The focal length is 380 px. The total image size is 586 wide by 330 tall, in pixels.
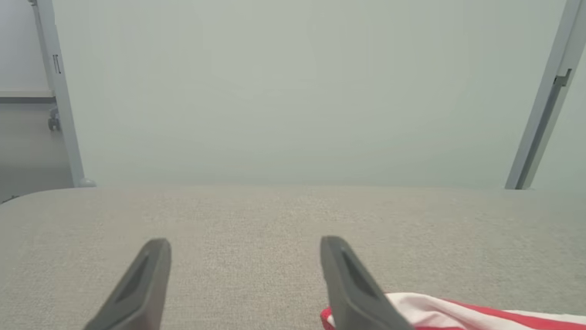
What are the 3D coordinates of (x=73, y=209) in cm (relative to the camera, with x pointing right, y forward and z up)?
(-26.8, 43.4, -5.2)

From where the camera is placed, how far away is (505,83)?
2.787ft

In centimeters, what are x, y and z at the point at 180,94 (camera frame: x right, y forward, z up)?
(-23.5, 79.3, 14.5)

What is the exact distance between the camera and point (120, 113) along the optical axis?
0.794m

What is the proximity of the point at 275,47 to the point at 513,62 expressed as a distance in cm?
48.0

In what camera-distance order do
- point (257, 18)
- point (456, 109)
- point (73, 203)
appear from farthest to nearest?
point (456, 109), point (257, 18), point (73, 203)

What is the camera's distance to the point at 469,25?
31.57 inches

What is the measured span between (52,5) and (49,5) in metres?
0.020

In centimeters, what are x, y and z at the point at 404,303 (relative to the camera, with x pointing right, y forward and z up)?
(6.8, 22.8, -8.4)

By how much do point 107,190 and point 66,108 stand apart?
1.285 ft

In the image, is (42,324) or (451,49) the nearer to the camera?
(42,324)

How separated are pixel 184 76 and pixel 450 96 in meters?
0.549

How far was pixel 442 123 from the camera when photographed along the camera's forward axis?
0.868 m

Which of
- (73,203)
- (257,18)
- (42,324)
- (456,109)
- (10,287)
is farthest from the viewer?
(456,109)

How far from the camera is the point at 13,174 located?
1.547m

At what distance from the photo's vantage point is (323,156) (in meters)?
0.871

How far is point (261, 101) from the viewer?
0.814 meters

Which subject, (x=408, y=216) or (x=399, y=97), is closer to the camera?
(x=408, y=216)

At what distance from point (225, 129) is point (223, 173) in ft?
0.337

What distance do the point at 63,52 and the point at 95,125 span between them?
0.153 meters

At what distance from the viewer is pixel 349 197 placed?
1.636 feet

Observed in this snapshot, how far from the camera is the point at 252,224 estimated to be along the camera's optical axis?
413mm

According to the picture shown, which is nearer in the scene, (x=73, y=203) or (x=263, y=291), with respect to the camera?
(x=263, y=291)
